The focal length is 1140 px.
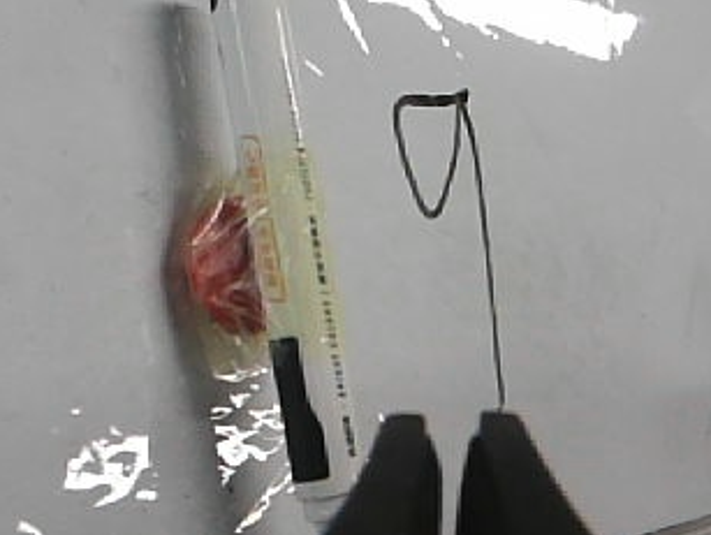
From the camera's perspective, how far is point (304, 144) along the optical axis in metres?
0.247

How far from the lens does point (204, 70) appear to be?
0.259 metres

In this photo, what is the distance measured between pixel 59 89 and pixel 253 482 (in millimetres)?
95

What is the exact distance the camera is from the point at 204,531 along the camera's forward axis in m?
0.252

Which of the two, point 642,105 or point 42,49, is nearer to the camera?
point 42,49

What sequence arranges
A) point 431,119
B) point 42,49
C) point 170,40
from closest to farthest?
point 42,49 < point 170,40 < point 431,119

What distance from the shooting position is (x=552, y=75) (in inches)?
14.19

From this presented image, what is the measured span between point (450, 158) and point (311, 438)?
0.352 ft

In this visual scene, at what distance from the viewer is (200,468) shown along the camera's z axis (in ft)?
0.826

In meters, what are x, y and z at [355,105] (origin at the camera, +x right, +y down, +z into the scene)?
(0.000, -0.042, 0.293)

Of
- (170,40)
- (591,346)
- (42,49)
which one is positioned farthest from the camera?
(591,346)

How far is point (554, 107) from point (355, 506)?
283 mm

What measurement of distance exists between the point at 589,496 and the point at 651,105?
0.144 m

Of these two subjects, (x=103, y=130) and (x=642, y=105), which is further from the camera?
(x=642, y=105)

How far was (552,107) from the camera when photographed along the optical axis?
0.359 meters

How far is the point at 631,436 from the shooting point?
14.79 inches

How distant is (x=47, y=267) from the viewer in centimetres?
22.9

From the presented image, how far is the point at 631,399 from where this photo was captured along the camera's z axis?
1.239ft

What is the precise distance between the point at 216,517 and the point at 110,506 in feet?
0.087

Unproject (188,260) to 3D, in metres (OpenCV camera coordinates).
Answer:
(-0.035, -0.002, 0.247)

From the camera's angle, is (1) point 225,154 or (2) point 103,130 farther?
(1) point 225,154

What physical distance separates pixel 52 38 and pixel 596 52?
209mm

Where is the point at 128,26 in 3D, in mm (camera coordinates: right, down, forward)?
(-48, -51, 245)
